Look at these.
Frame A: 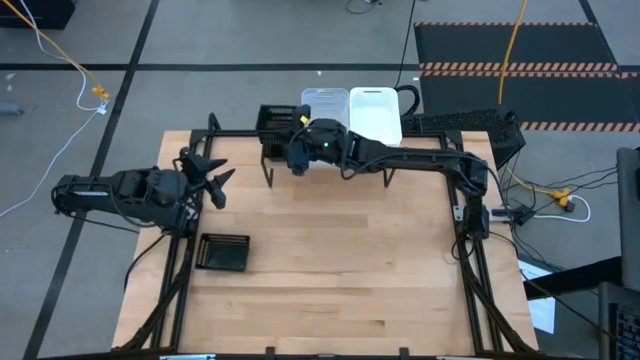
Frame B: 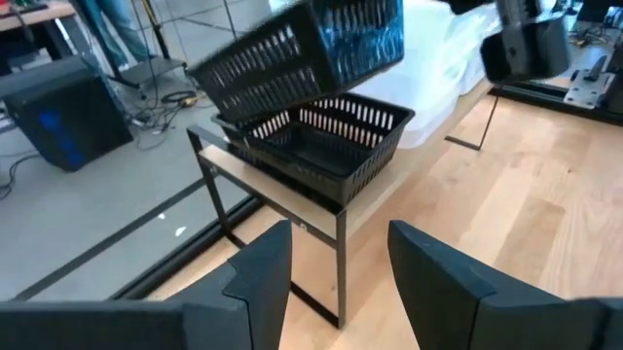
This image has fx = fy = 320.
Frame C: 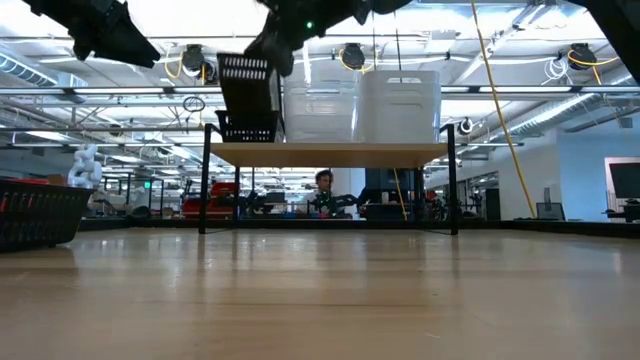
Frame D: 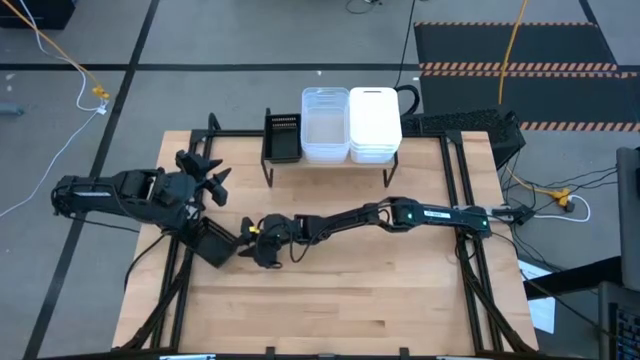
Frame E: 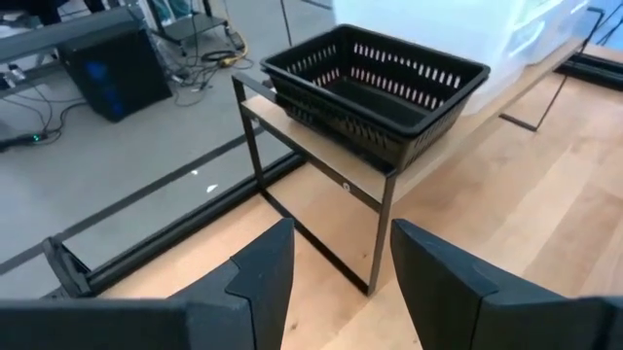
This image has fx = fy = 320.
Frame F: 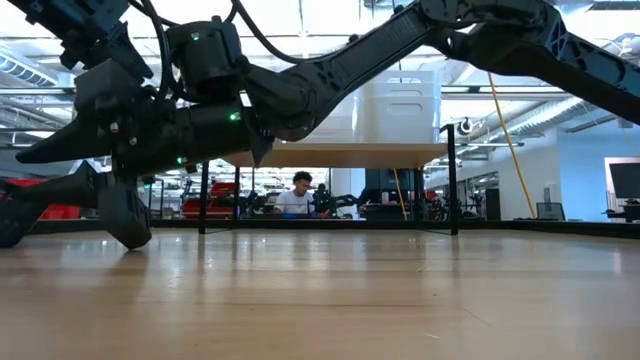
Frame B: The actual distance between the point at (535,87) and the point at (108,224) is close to 190.5 cm.
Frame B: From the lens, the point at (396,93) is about 29.2 cm away.
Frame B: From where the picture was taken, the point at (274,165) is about 26.3 cm away.
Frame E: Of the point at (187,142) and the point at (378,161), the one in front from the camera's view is the point at (378,161).
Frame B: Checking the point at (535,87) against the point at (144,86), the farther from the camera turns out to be the point at (144,86).
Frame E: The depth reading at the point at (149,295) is 34.4 cm.
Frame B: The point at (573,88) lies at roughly 63.6 cm from the camera.
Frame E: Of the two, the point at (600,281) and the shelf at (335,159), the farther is the point at (600,281).
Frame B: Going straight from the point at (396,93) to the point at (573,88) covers 57.9 cm.
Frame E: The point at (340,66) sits 33.0 cm from the camera.
